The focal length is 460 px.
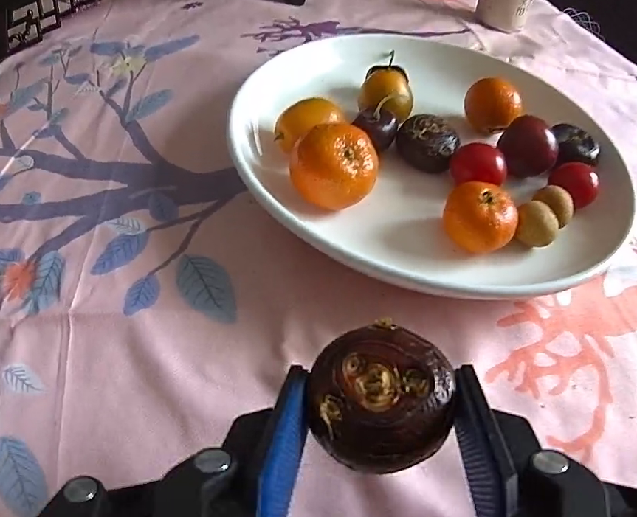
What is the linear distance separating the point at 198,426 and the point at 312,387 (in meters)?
0.082

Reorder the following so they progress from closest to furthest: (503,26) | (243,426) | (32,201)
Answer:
(243,426) < (32,201) < (503,26)

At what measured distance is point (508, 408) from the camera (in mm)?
176

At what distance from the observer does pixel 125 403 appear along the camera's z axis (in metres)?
0.172

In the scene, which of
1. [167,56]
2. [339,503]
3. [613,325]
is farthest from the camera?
[167,56]

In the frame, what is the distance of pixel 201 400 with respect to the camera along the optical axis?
17.6cm

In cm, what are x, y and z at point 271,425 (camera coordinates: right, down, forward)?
(-1.1, 3.6, 9.4)

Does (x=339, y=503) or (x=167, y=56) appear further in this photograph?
(x=167, y=56)

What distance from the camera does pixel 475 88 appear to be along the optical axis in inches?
10.95

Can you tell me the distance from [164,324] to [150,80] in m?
0.232

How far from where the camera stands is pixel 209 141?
0.282 metres

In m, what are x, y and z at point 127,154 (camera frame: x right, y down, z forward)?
(-0.128, -0.068, 0.276)

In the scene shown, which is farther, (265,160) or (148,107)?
(148,107)

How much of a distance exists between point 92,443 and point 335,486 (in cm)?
10.0

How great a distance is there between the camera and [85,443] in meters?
0.158

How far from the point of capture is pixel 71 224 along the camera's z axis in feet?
0.772

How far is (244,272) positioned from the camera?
220 millimetres

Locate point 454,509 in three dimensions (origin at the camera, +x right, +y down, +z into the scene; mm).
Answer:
(49, 96, 148)

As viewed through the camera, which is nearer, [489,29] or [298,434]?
[298,434]

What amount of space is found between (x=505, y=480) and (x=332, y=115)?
8.52 inches

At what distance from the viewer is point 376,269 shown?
0.593 ft

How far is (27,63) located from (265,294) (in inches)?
15.75

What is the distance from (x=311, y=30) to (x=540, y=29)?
314mm
